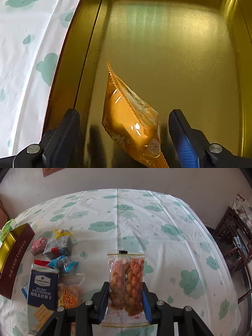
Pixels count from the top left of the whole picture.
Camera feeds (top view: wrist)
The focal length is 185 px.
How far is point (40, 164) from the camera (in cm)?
6.7
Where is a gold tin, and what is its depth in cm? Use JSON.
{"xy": [77, 29], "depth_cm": 14.6}
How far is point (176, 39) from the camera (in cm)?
18.0
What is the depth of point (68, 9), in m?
0.212
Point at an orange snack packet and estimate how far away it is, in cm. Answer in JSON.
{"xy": [133, 119], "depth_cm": 10.2}
